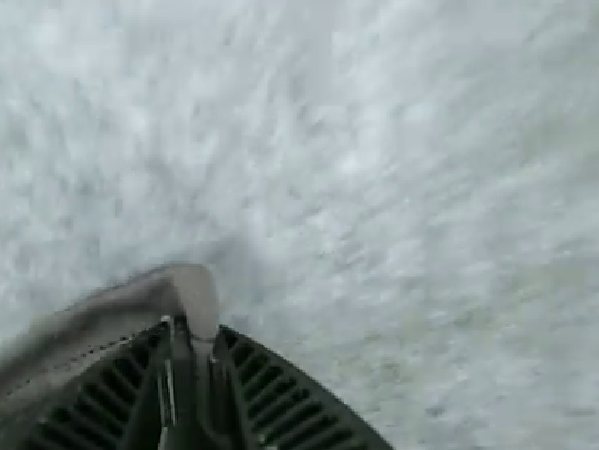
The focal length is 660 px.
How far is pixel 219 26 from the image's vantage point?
0.12 metres

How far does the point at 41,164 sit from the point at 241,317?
0.172 feet

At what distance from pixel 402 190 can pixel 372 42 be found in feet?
0.10

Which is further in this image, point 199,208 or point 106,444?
point 199,208

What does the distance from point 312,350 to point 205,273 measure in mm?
31

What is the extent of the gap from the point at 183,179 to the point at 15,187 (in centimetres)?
3.3

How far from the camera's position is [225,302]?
0.14 metres

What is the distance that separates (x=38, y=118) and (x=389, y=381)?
95 millimetres

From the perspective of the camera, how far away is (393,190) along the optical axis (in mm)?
135

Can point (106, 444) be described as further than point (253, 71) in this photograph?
No

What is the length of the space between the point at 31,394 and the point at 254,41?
0.09 meters

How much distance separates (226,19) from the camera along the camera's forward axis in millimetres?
116

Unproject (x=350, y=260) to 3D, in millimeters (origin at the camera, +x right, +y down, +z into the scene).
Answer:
(11, 7, 140)

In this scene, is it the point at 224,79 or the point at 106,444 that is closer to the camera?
the point at 106,444

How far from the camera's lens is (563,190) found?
0.14 metres

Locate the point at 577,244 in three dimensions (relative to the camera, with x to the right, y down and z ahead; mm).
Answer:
(57, 4, 145)

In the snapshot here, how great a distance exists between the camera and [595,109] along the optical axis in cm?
13.3

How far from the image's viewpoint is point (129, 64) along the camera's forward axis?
0.12 m

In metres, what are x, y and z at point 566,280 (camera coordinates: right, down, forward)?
(0.056, 0.012, 0.148)

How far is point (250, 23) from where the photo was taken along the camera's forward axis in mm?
117

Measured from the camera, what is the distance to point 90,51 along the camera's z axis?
116 mm
